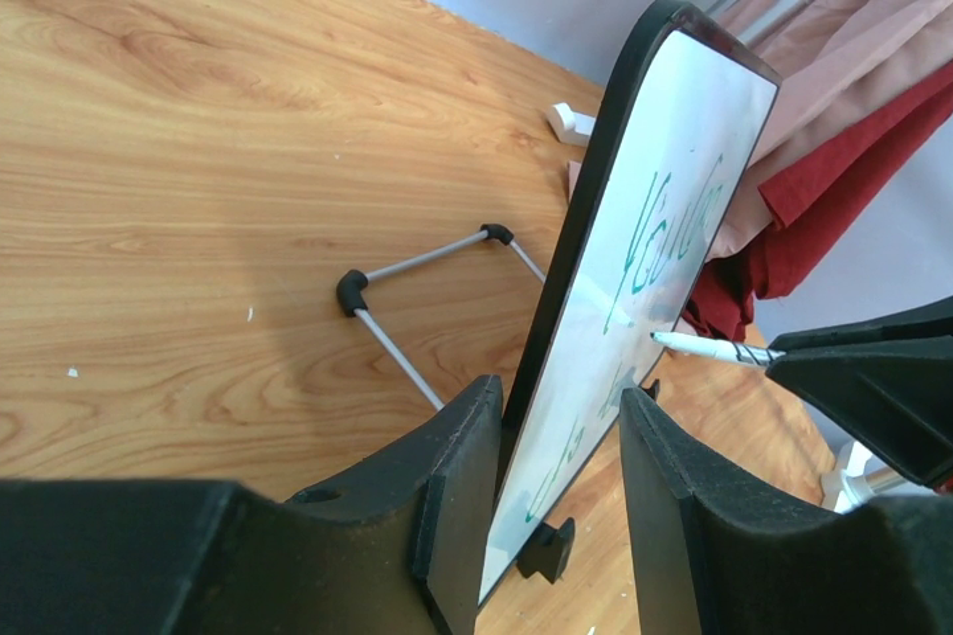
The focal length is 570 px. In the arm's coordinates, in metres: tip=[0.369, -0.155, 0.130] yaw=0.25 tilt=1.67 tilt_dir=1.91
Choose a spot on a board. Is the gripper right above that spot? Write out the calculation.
Board: at (694, 89)
Going straight down, the gripper lands at: (550, 400)
Gap right in the picture ≈ -0.016 m, ignoring height (the point only appears right of the landing spot because of the viewpoint)
Gap up in the picture ≈ 0.054 m
Picture right, in the arm's axes = (cos(yaw), sin(yaw)) = (cos(0.25), sin(0.25)) = (0.969, 0.247)
Picture up, in the arm's axes = (-sin(yaw), cos(yaw)) = (-0.247, 0.969)
Move = gap right · picture right + gap up · picture up = -0.016 · (0.969, 0.247) + 0.054 · (-0.247, 0.969) = (-0.029, 0.048) m
Target = tip + move = (0.369, -0.155) + (-0.029, 0.048) = (0.340, -0.107) m
Distance to move = √((-0.029)² + 0.048²) = 0.056 m
Lined up (within 0.02 m)? 0.056 ≥ 0.02, so no
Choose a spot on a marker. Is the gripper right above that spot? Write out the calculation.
Marker: at (728, 351)
Going straight down, the gripper lands at: (550, 400)
Gap right in the picture ≈ 0.104 m
Gap up in the picture ≈ 0.088 m
Picture right, in the arm's axes = (cos(yaw), sin(yaw)) = (cos(0.25), sin(0.25)) = (0.969, 0.247)
Picture up, in the arm's axes = (-sin(yaw), cos(yaw)) = (-0.247, 0.969)
Move = gap right · picture right + gap up · picture up = 0.104 · (0.969, 0.247) + 0.088 · (-0.247, 0.969) = (0.079, 0.111) m
Target = tip + move = (0.369, -0.155) + (0.079, 0.111) = (0.448, -0.044) m
Distance to move = √(0.079² + 0.111²) = 0.136 m
Lined up (within 0.02 m)? 0.136 ≥ 0.02, so no
